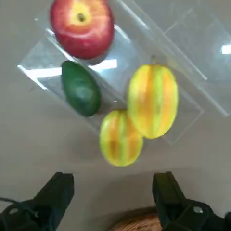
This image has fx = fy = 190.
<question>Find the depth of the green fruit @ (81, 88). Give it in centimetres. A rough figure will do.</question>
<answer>Its depth is about 29 cm.</answer>
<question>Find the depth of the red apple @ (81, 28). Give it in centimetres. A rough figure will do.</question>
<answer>Its depth is about 21 cm.</answer>
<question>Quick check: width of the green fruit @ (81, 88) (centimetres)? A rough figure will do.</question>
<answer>Close to 5 cm.</answer>
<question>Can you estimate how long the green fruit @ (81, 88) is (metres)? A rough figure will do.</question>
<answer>It's 0.10 m long.</answer>
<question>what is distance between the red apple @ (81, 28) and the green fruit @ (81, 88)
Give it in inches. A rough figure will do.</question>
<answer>That's roughly 4 in.</answer>
